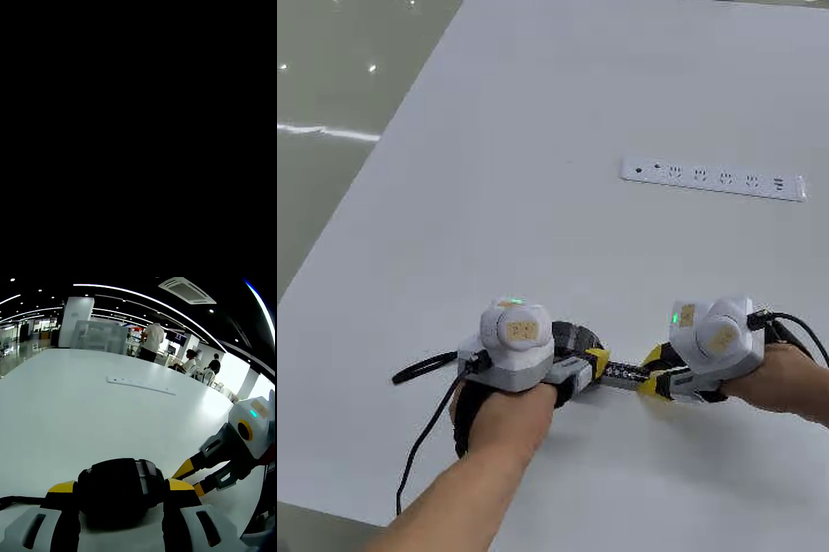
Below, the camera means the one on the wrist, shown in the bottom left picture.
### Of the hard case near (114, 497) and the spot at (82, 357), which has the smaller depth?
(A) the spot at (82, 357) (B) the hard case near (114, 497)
(B)

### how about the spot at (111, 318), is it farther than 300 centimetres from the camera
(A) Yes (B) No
(A)

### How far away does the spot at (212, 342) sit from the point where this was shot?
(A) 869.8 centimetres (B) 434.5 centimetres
(B)

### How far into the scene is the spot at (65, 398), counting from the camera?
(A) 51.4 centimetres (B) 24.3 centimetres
(B)

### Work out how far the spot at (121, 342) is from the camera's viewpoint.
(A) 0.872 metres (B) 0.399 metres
(A)

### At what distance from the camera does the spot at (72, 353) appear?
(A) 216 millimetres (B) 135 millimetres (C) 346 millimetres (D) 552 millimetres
(D)

